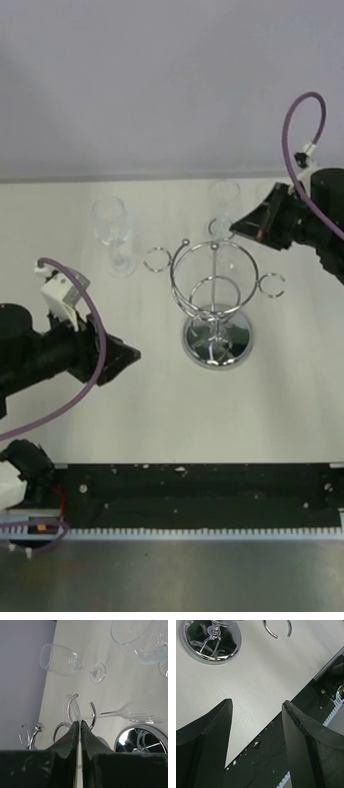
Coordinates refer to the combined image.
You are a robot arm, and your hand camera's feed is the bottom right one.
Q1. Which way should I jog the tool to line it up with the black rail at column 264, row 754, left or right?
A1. It's right for the black rail at column 264, row 754.

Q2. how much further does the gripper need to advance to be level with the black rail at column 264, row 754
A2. That'd be 2.2 inches.

